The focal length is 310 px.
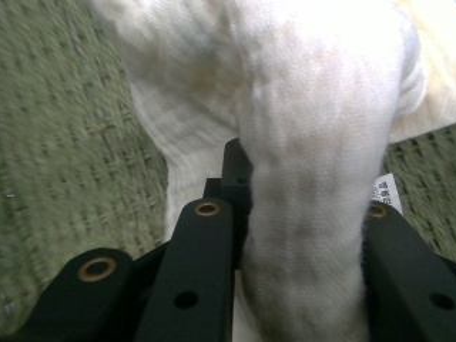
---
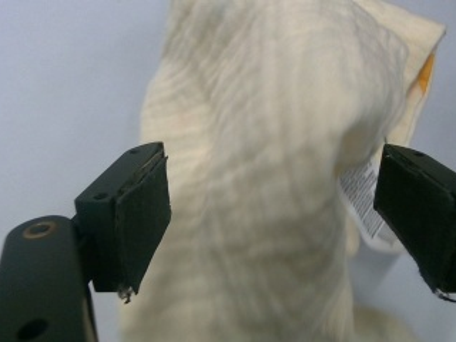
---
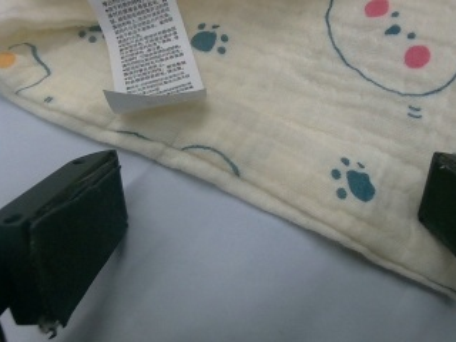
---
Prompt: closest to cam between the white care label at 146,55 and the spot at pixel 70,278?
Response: spot at pixel 70,278

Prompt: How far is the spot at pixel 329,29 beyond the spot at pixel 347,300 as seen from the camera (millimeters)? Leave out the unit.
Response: 36

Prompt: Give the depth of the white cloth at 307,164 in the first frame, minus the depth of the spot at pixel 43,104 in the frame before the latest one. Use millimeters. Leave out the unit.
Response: -111

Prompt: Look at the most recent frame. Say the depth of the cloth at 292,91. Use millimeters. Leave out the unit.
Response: 120

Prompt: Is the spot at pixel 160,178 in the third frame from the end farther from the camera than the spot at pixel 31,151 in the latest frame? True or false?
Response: True.

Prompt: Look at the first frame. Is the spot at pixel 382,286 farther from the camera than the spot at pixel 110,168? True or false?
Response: False.

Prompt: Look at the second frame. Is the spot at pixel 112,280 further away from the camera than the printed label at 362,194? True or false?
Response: False.

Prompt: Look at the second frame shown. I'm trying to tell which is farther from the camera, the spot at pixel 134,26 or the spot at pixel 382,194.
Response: spot at pixel 134,26

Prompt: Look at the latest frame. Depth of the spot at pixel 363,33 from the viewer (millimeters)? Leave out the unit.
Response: 124

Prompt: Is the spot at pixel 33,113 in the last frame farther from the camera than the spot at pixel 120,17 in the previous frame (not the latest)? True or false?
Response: False.

